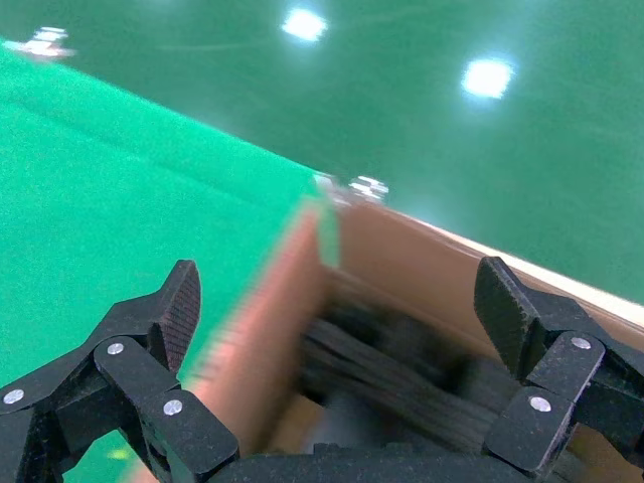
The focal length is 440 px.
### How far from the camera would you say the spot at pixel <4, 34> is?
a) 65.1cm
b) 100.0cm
a

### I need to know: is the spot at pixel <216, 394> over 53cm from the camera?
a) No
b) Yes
a

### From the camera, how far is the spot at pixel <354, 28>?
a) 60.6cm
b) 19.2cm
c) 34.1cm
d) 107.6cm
a

